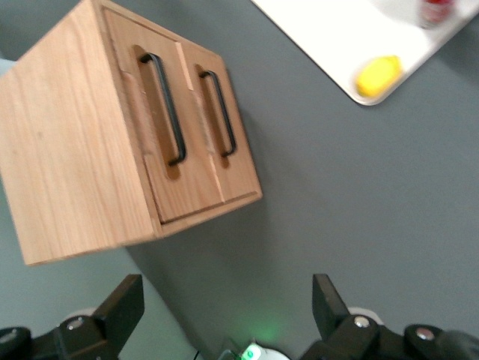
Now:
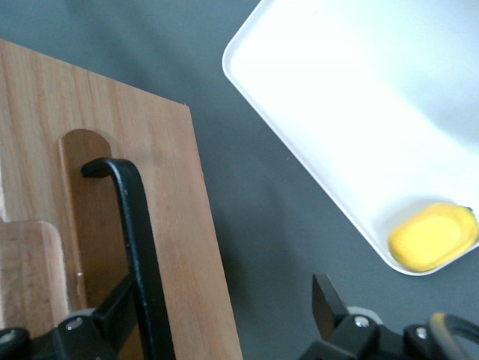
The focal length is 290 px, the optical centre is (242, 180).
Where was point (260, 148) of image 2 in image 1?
[276, 49]
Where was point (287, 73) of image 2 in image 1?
out of view
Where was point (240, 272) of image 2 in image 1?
[264, 136]
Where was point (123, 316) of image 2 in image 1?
on the gripper
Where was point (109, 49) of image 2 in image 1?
out of view
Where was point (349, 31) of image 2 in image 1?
out of view
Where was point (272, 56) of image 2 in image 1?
out of view
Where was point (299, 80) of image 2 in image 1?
out of view
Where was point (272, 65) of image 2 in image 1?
out of view
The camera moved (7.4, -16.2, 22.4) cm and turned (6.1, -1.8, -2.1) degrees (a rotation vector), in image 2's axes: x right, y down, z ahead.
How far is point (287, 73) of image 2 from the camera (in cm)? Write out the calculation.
Same point in image 1: out of view, so can't triangulate
Estimated depth ≈ 38.5 cm
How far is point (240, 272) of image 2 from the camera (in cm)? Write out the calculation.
Same point in image 1: (264, 136)
Lens distortion: small
Corrected for the turn = (264, 136) rotated by (-6.1, 1.8, 2.1) degrees = (274, 168)
Parallax in y = 168 − 272 = -104 px
Pixels from centre = 168 − 180 = -12 px
Depth = (focal length × move down − pixels from centre × move ahead) ÷ parallax = (290 × (-16.2) − (-12) × 22.4) ÷ (-104) = (-4698 − (-268.8)) ÷ (-104) = -4429.2 ÷ (-104) = 42.6 cm
